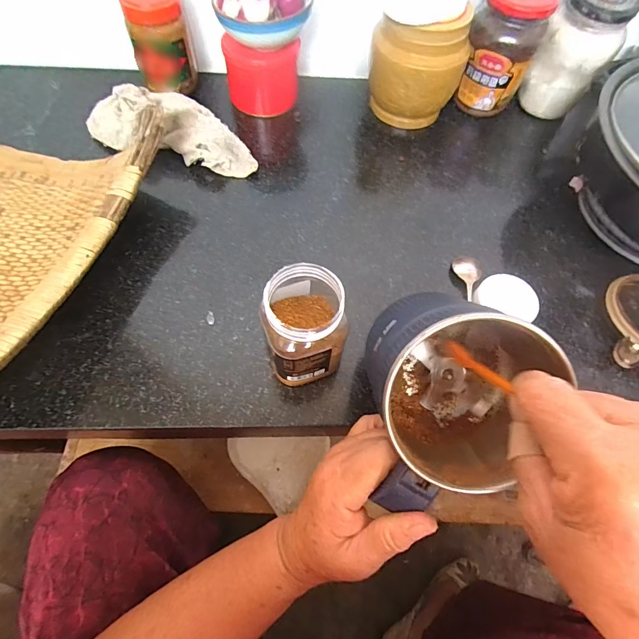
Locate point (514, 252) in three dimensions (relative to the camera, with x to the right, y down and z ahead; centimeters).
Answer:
(23.2, -7.9, 45.3)

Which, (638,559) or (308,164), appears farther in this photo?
(308,164)

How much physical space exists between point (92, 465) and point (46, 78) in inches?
23.16

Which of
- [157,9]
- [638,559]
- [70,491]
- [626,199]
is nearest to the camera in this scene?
[638,559]

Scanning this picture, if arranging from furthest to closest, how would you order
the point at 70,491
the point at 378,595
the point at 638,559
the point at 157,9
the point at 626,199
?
1. the point at 378,595
2. the point at 157,9
3. the point at 626,199
4. the point at 70,491
5. the point at 638,559

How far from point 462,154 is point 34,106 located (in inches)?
24.05

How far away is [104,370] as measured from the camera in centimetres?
37.5

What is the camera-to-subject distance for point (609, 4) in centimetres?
46.1

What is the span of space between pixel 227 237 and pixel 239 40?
0.247 metres

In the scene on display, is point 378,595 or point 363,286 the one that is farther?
point 378,595

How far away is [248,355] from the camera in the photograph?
385 millimetres

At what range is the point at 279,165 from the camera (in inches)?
20.07

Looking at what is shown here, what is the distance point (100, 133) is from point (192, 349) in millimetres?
338

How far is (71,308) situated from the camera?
1.297 feet

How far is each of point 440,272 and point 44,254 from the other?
17.56 inches

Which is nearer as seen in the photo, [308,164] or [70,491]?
[70,491]

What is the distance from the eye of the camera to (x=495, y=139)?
21.78 inches

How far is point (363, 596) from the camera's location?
0.705 metres

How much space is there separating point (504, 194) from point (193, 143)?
1.318 feet

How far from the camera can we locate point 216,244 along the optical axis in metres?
0.450

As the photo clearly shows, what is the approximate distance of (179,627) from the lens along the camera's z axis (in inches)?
10.59

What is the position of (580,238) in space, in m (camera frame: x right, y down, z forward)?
(0.324, -0.100, 0.473)

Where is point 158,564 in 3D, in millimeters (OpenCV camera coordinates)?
(-145, 222, 333)
